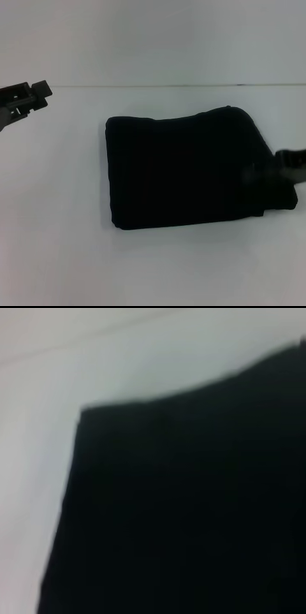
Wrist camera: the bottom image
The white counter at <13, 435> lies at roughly 524 millimetres from the camera.
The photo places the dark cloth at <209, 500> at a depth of 288 millimetres.
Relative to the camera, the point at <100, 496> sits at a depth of 368 millimetres.
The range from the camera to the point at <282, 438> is 266 millimetres.
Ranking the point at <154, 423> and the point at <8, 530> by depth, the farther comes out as the point at <8, 530>.
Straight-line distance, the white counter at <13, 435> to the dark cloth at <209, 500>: 335 millimetres.
